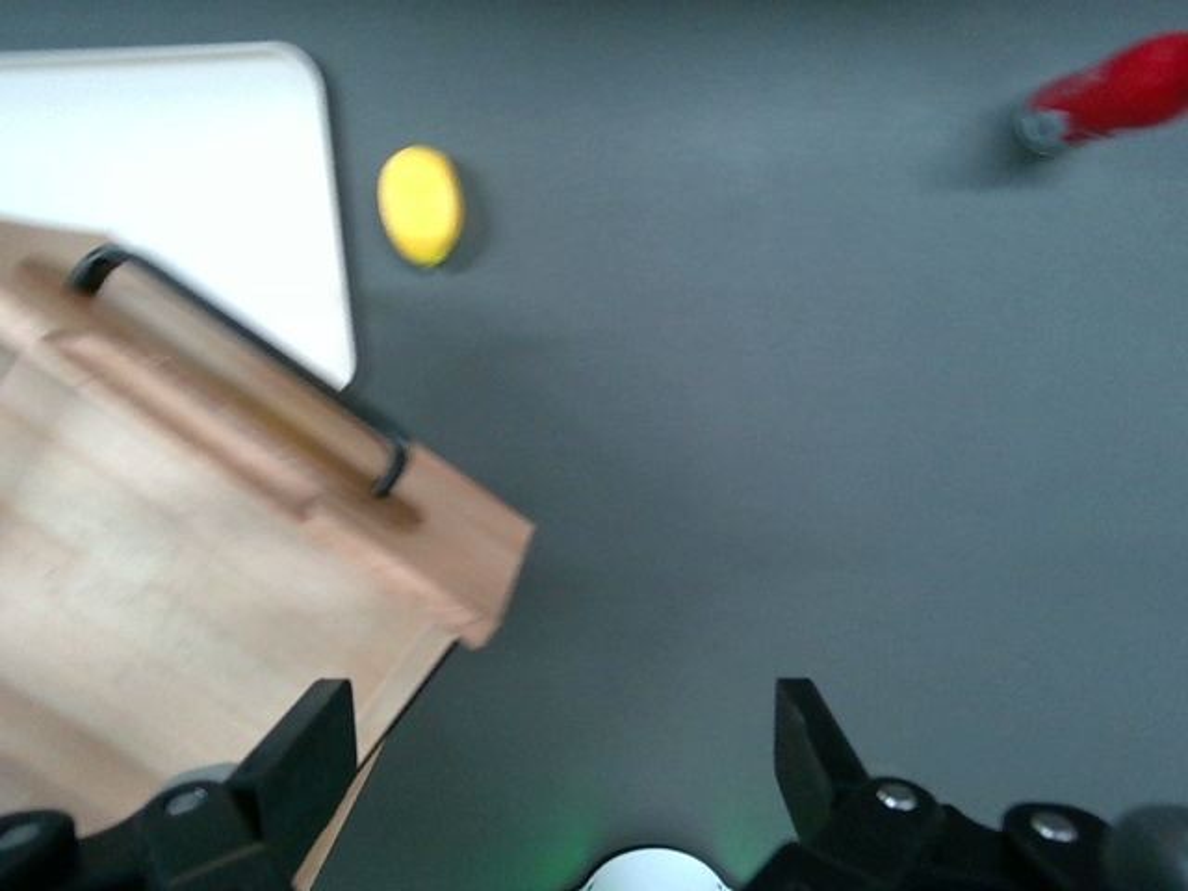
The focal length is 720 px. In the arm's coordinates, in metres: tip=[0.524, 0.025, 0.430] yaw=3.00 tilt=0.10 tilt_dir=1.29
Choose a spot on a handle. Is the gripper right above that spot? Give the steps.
Handle: at (93, 270)
Where the gripper would land: (600, 390)
Offset right in the image ≈ -0.214 m
Offset up in the image ≈ 0.098 m
Image right, in the arm's axes = (cos(yaw), sin(yaw)) = (cos(3.00), sin(3.00)) = (-0.990, 0.141)
Image up, in the arm's axes = (-sin(yaw), cos(yaw)) = (-0.141, -0.990)
Move = offset right · image right + offset up · image up = -0.214 · (-0.990, 0.141) + 0.098 · (-0.141, -0.990) = (0.198, -0.127) m
Target = tip + move = (0.524, 0.025) + (0.198, -0.127) = (0.722, -0.102) m
Distance to move = √(0.198² + (-0.127)²) = 0.235 m
Lined up (within 0.02 m)? 0.235 ≥ 0.02, so no
